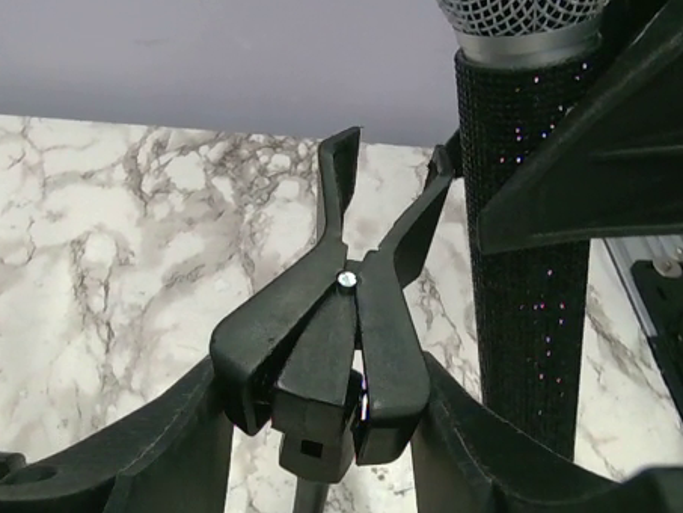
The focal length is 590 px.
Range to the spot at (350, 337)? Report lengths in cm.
12.0 centimetres from the camera.
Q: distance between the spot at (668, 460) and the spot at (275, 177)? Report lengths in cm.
~44.2 centimetres
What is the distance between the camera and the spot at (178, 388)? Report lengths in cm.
11.6 centimetres from the camera.
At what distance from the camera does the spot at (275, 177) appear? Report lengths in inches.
Its depth is about 24.4 inches.
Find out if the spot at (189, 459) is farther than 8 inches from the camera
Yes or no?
No
